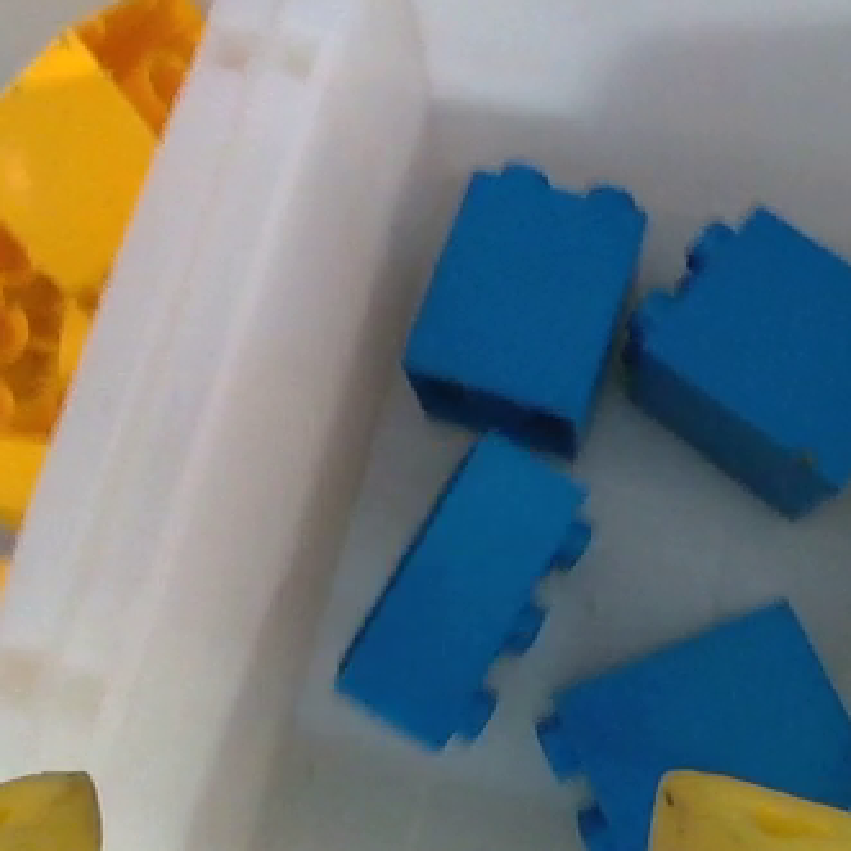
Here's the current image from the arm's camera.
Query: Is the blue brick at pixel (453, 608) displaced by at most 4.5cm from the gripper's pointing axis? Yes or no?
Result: Yes
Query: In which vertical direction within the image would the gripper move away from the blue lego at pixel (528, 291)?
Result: Down
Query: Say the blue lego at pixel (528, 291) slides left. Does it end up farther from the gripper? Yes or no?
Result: No
